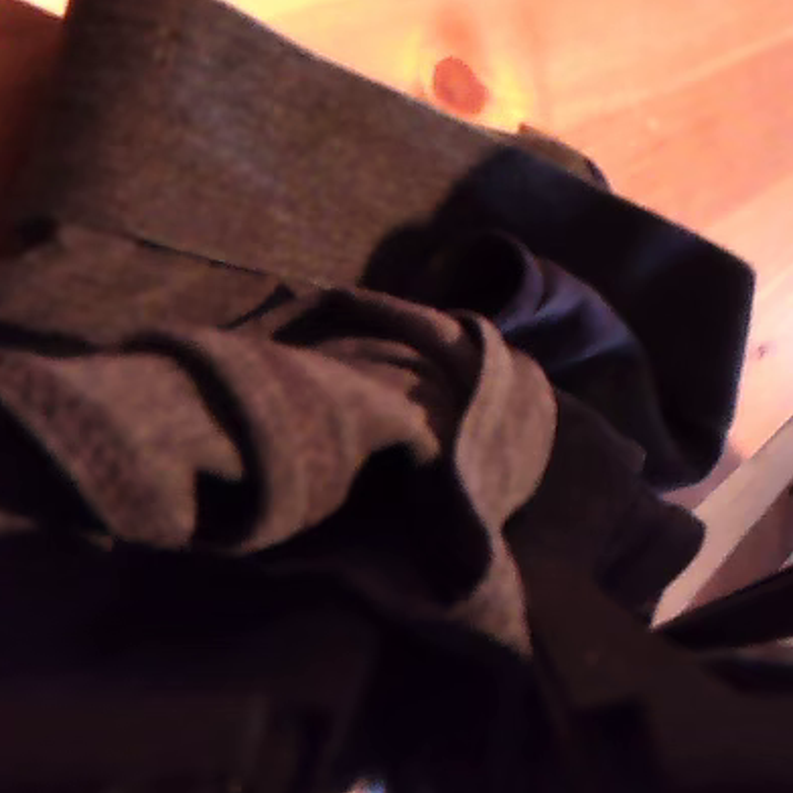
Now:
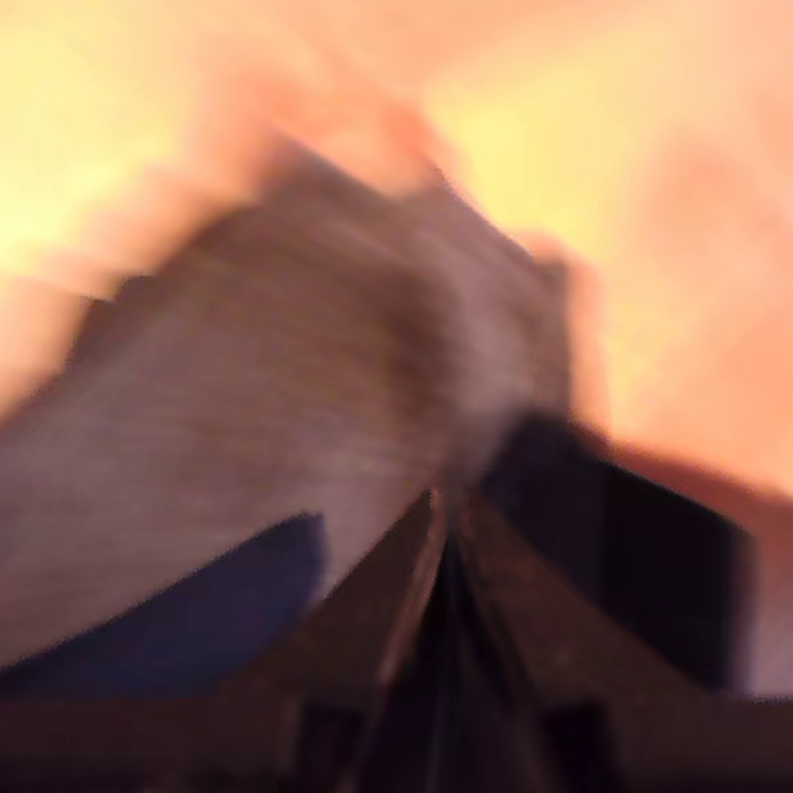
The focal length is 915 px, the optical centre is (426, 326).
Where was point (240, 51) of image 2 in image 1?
out of view
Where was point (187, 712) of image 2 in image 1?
on the gripper
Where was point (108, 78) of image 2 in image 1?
out of view
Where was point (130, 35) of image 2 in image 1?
out of view
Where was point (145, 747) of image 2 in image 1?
on the gripper
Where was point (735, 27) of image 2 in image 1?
out of view
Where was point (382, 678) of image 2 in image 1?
on the gripper
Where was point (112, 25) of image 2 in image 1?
out of view
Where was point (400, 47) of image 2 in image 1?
out of view
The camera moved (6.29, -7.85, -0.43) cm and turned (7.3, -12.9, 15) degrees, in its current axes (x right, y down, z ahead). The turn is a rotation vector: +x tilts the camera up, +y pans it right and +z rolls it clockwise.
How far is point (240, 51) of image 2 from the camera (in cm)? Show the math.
In image 1: out of view, so can't triangulate
Depth by eye ≈ 21.1 cm
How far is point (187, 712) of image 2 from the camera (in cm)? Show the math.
In image 1: it moves with the camera, so can't triangulate
Depth by eye ≈ 5.7 cm
